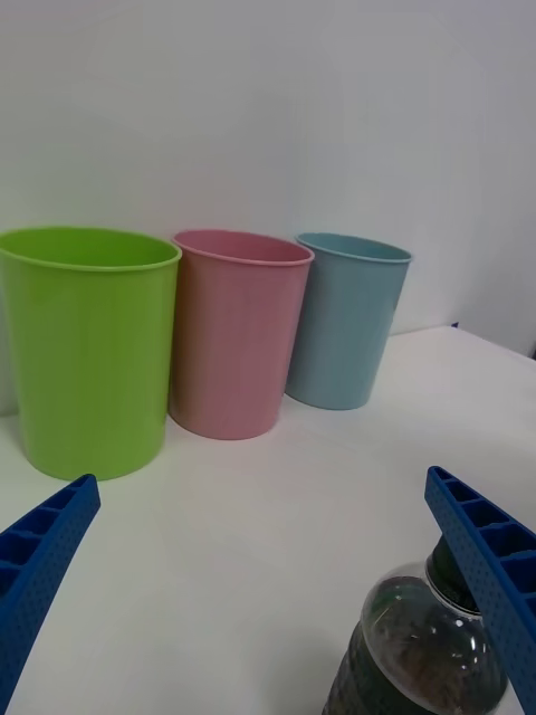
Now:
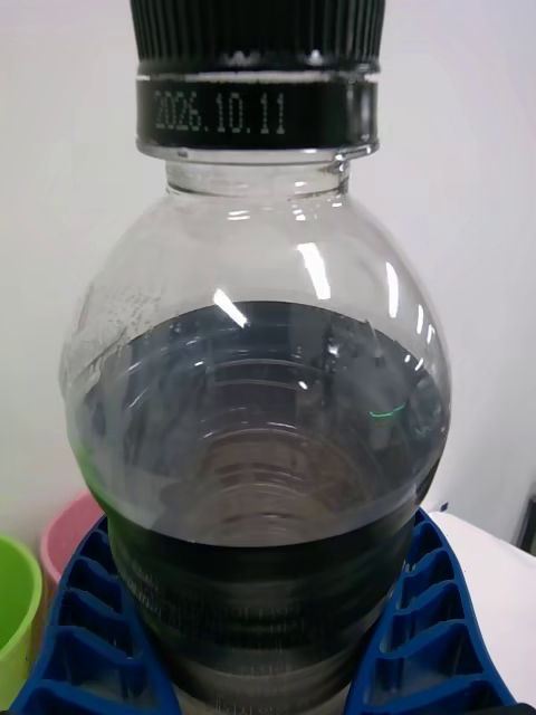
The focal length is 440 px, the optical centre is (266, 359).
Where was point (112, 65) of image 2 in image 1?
out of view
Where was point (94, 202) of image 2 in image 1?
out of view
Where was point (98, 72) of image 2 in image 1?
out of view
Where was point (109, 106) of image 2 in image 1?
out of view
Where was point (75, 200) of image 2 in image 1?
out of view
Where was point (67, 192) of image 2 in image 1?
out of view
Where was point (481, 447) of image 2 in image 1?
[494, 274]
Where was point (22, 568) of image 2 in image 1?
[163, 247]
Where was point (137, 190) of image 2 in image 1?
out of view
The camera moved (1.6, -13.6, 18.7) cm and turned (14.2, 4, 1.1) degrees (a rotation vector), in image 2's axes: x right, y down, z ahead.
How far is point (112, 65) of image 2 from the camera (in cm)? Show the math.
In image 1: out of view, so can't triangulate
Depth by eye ≈ 29.9 cm
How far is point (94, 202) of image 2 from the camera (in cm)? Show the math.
In image 1: out of view, so can't triangulate
Depth by eye ≈ 32.2 cm
